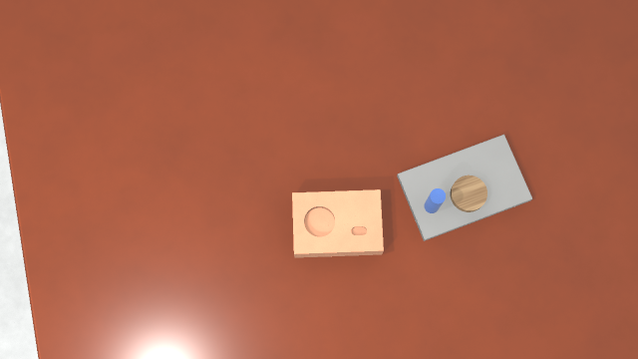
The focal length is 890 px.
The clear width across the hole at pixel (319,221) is 0.028 m.
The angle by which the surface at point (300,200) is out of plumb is 90 degrees.
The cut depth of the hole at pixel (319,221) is 0.008 m.
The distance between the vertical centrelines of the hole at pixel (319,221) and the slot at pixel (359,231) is 0.036 m.
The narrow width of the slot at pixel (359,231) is 0.008 m.
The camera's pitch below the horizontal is 77 degrees.
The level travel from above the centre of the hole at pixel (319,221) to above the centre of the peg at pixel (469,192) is 0.138 m.
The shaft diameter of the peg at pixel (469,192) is 0.033 m.
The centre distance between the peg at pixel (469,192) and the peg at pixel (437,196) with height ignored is 0.035 m.
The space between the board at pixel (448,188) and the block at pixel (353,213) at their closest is 0.022 m.
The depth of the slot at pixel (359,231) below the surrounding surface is 0.004 m.
